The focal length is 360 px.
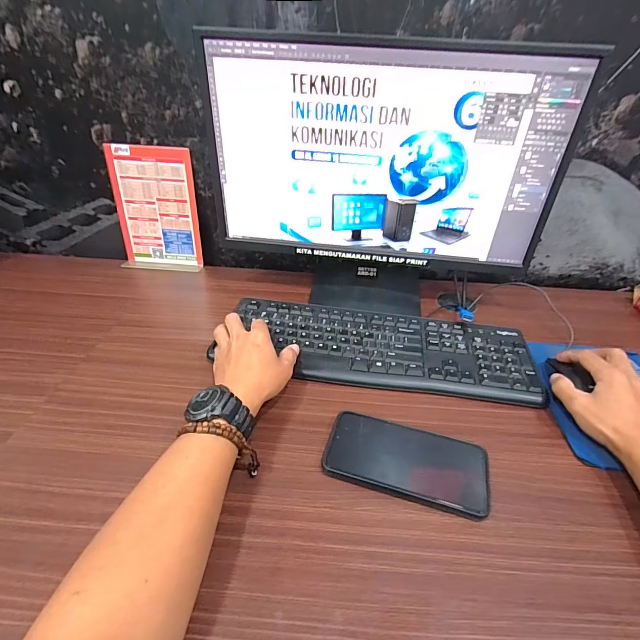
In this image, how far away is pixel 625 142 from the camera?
0.574 metres

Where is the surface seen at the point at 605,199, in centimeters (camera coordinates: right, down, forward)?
(49.9, -21.0, 62.1)

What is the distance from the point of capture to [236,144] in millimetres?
535

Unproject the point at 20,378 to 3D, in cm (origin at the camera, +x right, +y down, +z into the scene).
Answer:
(-37.2, 7.4, 45.7)

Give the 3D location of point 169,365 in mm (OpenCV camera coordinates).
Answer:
(-199, 61, 483)

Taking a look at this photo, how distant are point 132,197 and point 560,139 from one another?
69.6 cm

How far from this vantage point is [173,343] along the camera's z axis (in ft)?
1.720

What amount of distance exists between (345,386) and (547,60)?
46.0 centimetres

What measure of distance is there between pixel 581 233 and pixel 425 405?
506mm

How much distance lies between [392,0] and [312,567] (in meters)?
0.689

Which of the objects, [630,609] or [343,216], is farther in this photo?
[343,216]

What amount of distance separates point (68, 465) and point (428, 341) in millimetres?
448

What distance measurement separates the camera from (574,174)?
1.995ft

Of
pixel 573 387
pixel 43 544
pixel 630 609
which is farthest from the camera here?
pixel 573 387

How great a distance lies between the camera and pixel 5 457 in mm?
371

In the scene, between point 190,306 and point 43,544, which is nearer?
point 43,544

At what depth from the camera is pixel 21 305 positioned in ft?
1.940

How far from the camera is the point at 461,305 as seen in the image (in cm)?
62.0

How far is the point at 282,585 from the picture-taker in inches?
11.13

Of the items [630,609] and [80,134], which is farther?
[80,134]

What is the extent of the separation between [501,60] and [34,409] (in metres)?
0.686

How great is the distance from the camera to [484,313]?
631mm

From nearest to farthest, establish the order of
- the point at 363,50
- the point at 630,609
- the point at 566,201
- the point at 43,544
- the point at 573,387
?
1. the point at 630,609
2. the point at 43,544
3. the point at 573,387
4. the point at 363,50
5. the point at 566,201
